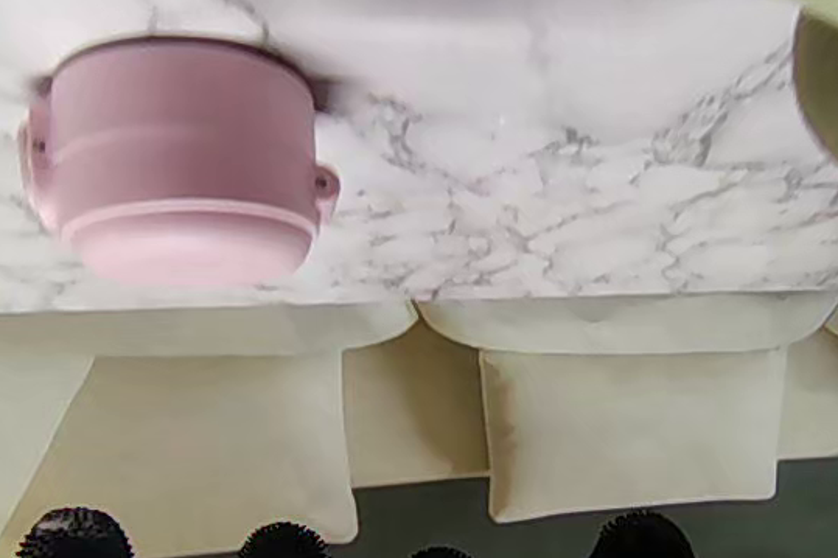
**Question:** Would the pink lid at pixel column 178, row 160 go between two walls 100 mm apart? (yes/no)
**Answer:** yes

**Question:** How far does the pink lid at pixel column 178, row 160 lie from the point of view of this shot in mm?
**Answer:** 187 mm

